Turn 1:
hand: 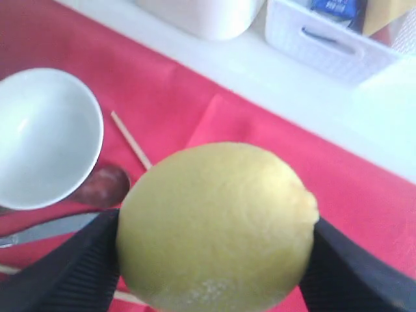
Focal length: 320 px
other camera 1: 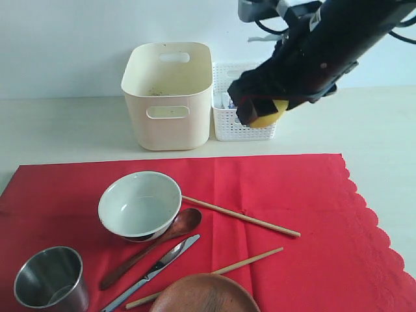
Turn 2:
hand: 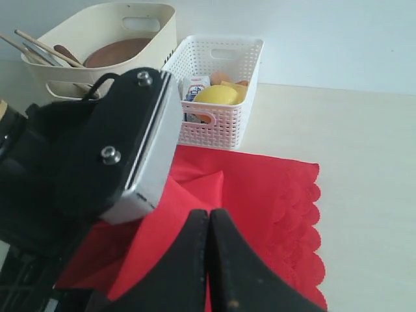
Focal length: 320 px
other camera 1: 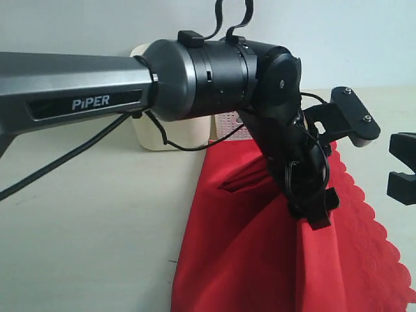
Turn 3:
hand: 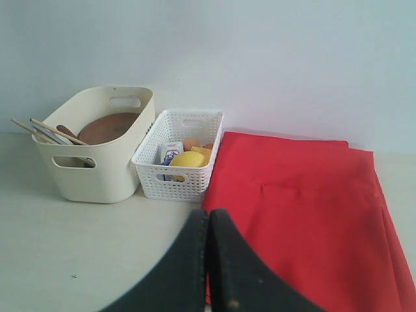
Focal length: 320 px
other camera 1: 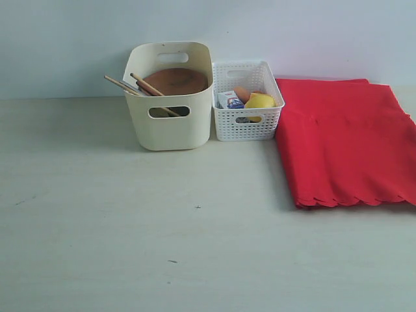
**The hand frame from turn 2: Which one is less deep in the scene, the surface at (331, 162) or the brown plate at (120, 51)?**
Checking the surface at (331, 162) against the brown plate at (120, 51), the one with less depth is the surface at (331, 162).

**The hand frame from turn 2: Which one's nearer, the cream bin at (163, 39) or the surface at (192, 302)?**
Comparing how far the cream bin at (163, 39) and the surface at (192, 302) are from the camera, the nearer is the surface at (192, 302).

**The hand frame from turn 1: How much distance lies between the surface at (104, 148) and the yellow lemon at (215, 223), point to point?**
The direct distance between the surface at (104, 148) and the yellow lemon at (215, 223) works out to 27.7 cm.

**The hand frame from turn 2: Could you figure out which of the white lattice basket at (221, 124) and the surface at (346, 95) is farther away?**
Checking the white lattice basket at (221, 124) against the surface at (346, 95), the farther from the camera turns out to be the surface at (346, 95).

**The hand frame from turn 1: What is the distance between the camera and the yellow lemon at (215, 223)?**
The estimated depth of the yellow lemon at (215, 223) from the camera is 9.0 cm.

